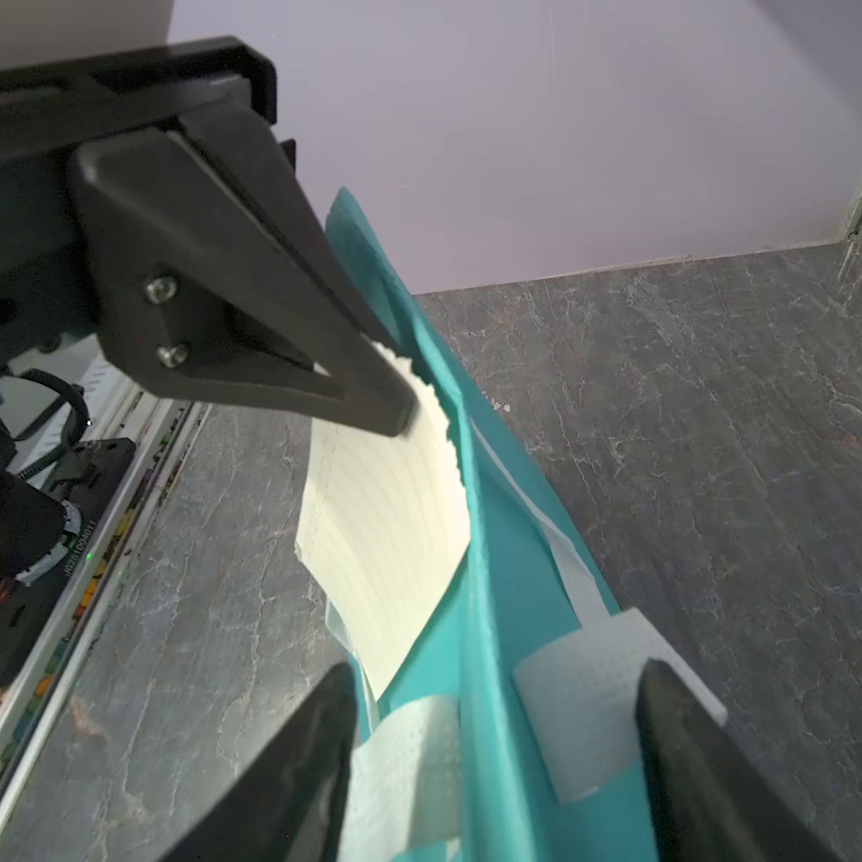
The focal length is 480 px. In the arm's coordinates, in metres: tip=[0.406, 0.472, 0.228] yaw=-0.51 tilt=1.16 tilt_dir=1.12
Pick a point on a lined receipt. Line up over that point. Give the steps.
Lined receipt: at (383, 540)
Going straight down, the gripper lands at: (552, 794)
Offset right in the picture ≈ -0.039 m
Offset up in the picture ≈ 0.045 m
Picture right, in the arm's axes = (cos(yaw), sin(yaw)) = (cos(-0.51), sin(-0.51)) = (0.873, -0.488)
Picture up, in the arm's axes = (-sin(yaw), cos(yaw)) = (0.488, 0.873)
Move = offset right * picture right + offset up * picture up = -0.039 * (0.873, -0.488) + 0.045 * (0.488, 0.873) = (-0.012, 0.058) m
Goal = tip + move = (0.406, 0.472) + (-0.012, 0.058) = (0.394, 0.530) m
Length of the move = sqrt((-0.012)^2 + 0.058^2) = 0.059 m
Lined up already (within 0.02 m)? 0.059 >= 0.02, so no
